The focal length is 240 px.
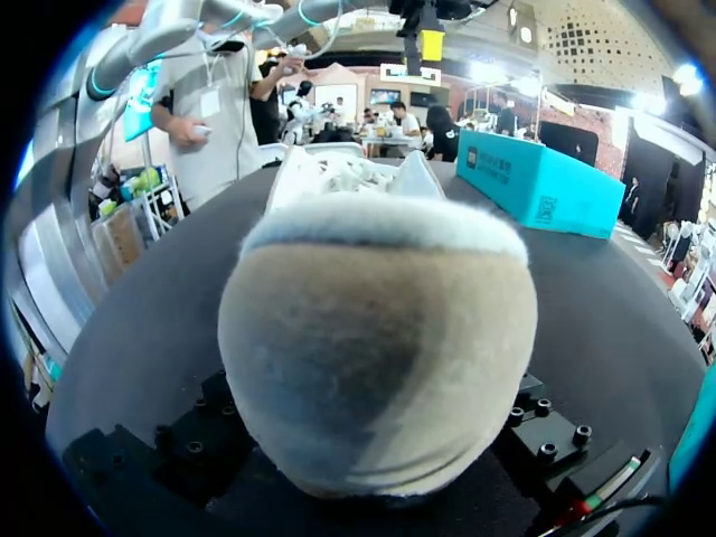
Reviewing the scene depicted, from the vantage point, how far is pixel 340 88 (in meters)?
3.593

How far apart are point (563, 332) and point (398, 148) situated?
258.6 cm

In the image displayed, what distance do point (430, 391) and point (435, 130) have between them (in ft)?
6.542

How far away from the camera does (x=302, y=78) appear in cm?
329.3

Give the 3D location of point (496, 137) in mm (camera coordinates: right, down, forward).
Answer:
(244, -275, 364)

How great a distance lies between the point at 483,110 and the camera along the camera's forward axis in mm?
3531

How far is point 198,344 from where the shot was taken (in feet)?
0.464

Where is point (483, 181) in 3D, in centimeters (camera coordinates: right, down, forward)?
(24.1, -20.5, 44.7)

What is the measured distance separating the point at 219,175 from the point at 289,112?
2.304 metres

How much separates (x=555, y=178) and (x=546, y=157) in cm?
4.2

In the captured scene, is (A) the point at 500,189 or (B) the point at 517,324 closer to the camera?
(B) the point at 517,324

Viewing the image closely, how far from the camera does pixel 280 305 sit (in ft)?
0.133

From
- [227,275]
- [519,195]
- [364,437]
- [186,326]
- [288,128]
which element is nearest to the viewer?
[364,437]

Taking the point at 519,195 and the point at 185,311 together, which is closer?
the point at 185,311

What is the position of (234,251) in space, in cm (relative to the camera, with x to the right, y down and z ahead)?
(-17.1, -3.0, 25.2)

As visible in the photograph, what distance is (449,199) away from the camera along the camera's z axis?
40.8 centimetres

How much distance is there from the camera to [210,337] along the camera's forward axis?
14.8 centimetres

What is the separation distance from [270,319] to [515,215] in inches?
16.46

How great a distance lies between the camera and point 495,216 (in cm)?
35.2

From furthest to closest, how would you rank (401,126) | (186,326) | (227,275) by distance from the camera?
(401,126) > (227,275) > (186,326)

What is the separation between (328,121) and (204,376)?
3064 millimetres

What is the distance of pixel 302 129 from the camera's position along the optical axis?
2.586 meters

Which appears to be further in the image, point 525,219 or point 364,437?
point 525,219
